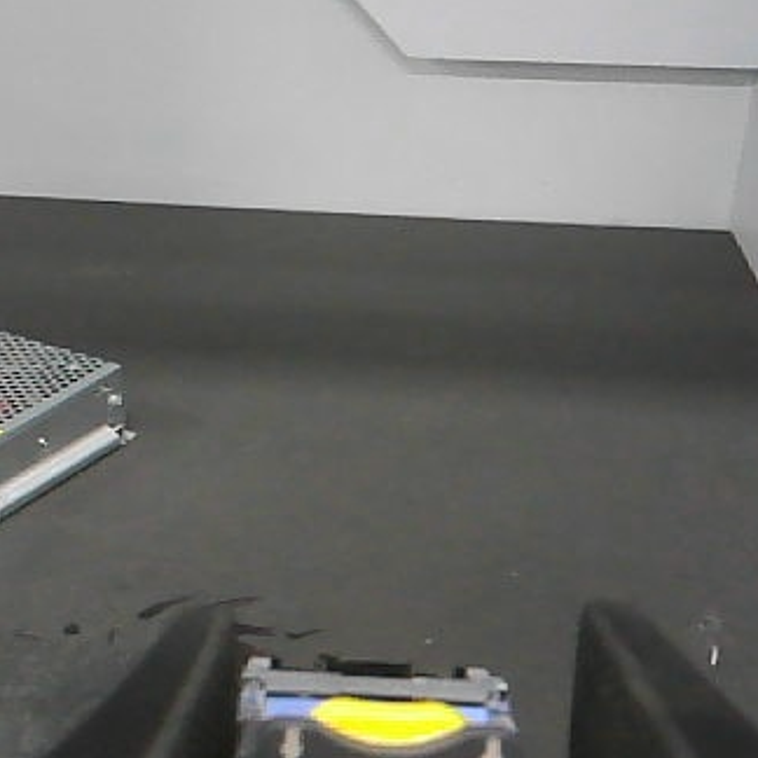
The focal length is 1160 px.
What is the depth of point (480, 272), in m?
0.84
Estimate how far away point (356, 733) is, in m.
0.10
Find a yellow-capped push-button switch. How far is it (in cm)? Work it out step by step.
Location: (373, 721)
Edges: (314, 719), (464, 724)
Apparent size = sqrt((464 - 314)^2 + (724 - 719)^2) = 150 px
Actual size: about 1.4 cm
Depth = focal length * actual size / apparent size = 1160 * 1.4 / 150 = 10.8 cm
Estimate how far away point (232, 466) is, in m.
0.58
